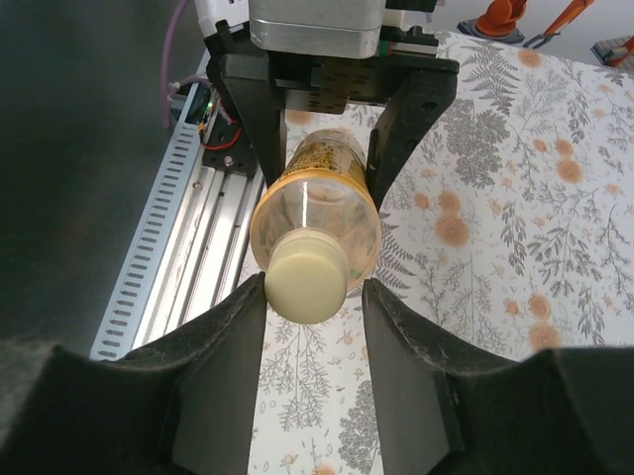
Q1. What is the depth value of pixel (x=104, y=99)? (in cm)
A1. 52.8cm

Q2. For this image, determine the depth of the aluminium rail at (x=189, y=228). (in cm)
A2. 47.5cm

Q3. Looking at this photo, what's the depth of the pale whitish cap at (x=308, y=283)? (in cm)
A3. 13.8cm

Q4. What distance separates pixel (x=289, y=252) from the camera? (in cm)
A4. 13.7cm

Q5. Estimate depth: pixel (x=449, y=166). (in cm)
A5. 55.0cm

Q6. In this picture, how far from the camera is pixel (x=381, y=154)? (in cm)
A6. 21.6cm

